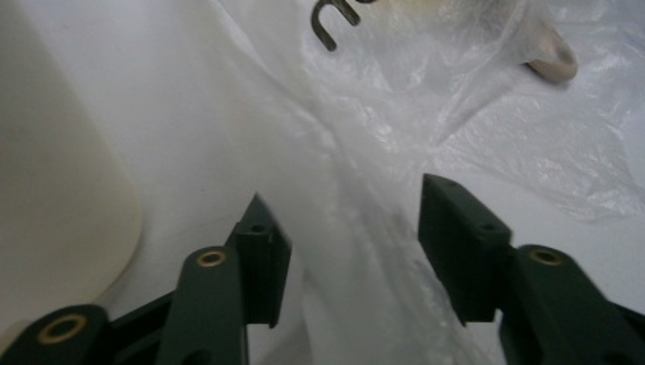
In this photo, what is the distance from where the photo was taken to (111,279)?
10.9cm

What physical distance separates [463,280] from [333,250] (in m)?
0.038

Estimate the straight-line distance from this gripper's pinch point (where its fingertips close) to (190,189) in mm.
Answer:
65

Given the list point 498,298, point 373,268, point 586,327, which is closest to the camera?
point 586,327

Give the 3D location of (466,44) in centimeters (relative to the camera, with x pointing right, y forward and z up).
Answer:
(8.3, 19.1, 8.0)

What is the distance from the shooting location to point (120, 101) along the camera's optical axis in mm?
156

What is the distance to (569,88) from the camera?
0.574 ft

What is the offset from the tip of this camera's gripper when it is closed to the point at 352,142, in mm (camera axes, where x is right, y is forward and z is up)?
(2, 22, 24)

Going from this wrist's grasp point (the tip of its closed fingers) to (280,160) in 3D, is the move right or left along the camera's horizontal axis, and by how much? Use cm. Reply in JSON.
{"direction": "left", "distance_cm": 2.6}

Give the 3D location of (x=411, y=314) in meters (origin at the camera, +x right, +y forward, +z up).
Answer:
(0.024, 0.091, -0.036)

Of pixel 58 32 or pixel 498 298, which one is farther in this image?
pixel 58 32

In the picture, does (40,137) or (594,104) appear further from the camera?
(594,104)

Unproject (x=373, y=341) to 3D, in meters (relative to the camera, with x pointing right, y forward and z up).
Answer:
(0.013, 0.088, -0.042)

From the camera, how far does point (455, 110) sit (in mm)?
161

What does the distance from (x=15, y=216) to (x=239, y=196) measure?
6.7cm

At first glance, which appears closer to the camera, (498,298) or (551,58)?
(498,298)

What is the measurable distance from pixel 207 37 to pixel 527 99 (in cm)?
17.5

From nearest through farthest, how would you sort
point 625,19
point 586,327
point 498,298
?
1. point 586,327
2. point 498,298
3. point 625,19

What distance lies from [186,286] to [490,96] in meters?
0.167

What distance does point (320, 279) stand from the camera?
9.6 centimetres

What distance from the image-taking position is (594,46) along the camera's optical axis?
7.78 inches

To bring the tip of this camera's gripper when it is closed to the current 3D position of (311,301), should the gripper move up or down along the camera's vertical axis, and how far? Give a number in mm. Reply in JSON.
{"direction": "down", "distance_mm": 26}

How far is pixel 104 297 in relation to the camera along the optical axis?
0.107 meters

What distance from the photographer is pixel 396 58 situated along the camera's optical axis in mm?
181

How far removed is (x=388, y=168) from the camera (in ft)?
0.414

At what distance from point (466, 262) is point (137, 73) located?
17.3 cm

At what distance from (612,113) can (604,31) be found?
0.079 m
